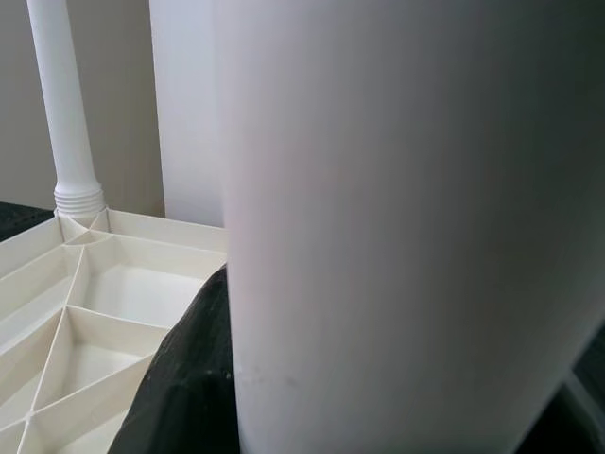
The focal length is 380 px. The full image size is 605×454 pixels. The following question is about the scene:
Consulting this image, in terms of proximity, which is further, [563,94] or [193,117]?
[193,117]

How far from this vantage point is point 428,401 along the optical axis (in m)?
0.056

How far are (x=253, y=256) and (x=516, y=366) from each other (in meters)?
0.042

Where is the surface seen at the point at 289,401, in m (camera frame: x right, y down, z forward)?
(-0.002, 0.028, 0.059)

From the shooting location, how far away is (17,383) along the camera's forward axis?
244 mm

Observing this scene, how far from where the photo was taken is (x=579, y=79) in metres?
0.039

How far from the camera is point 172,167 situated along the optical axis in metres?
0.435

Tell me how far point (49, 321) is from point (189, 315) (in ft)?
0.892

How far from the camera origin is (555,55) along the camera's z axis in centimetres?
3.8

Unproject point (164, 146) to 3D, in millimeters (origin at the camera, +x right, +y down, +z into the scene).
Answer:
(-157, -86, 431)

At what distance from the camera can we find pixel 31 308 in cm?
31.4

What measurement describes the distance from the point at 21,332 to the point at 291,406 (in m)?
0.316

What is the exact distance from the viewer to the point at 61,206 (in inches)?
15.86

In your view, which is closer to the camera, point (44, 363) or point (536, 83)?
point (536, 83)

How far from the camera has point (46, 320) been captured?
0.280 meters

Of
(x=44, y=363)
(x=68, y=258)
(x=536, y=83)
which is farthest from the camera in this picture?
(x=68, y=258)

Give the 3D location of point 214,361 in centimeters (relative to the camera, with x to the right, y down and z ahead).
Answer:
(-1.5, 2.3, 6.4)

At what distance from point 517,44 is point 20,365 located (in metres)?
0.322

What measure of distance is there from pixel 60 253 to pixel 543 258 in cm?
41.6

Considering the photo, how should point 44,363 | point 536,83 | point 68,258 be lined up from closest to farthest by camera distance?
point 536,83 → point 44,363 → point 68,258

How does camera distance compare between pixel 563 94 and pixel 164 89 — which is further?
pixel 164 89

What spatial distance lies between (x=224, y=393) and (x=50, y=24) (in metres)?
0.428

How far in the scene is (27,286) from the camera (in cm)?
33.0
